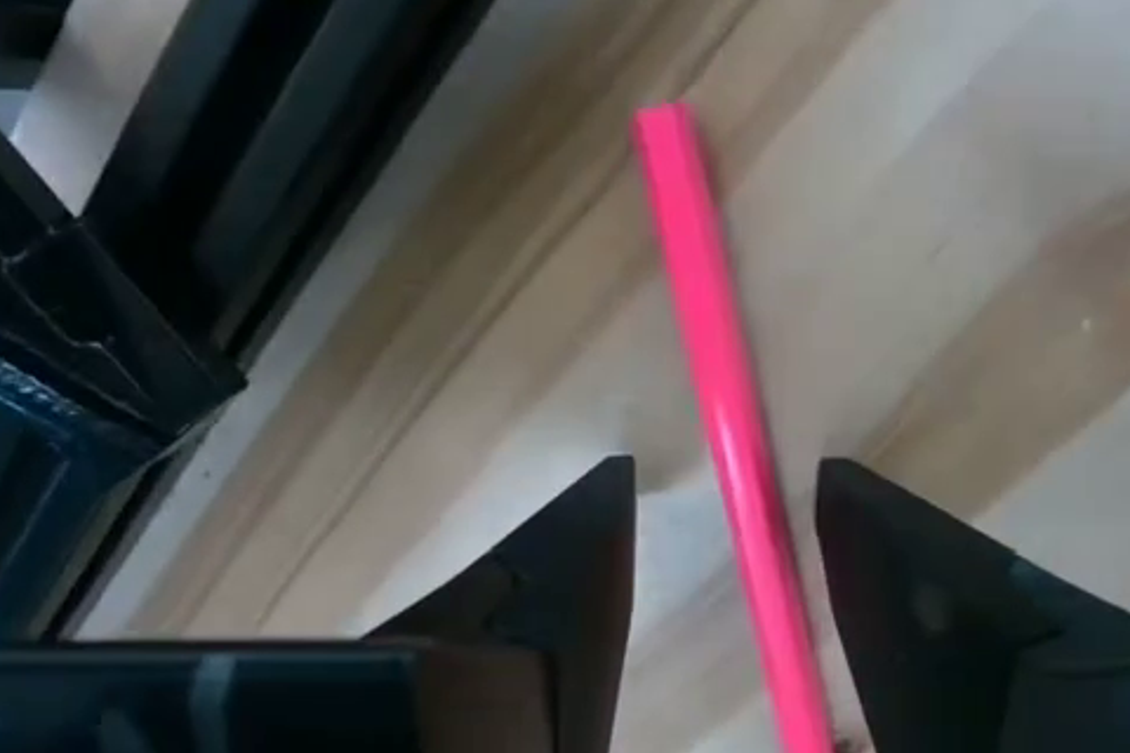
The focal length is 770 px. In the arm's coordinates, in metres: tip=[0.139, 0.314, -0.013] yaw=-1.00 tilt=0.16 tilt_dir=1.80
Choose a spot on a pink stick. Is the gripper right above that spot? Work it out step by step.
Pink stick: at (719, 427)
Where the gripper would land: (741, 496)
Gap right in the picture ≈ -0.003 m
Gap up in the picture ≈ 0.012 m
Picture right, in the arm's axes = (cos(yaw), sin(yaw)) = (cos(-1.00), sin(-1.00)) = (0.540, -0.841)
Picture up, in the arm's axes = (-sin(yaw), cos(yaw)) = (0.841, 0.540)
Move = gap right × picture right + gap up × picture up = -0.003 × (0.540, -0.841) + 0.012 × (0.841, 0.540) = (0.008, 0.009) m
Target = tip + move = (0.139, 0.314) + (0.008, 0.009) = (0.147, 0.323) m
Distance to move = √(0.008² + 0.009²) = 0.012 m
Lined up (within 0.02 m)? 0.012 < 0.02, so yes
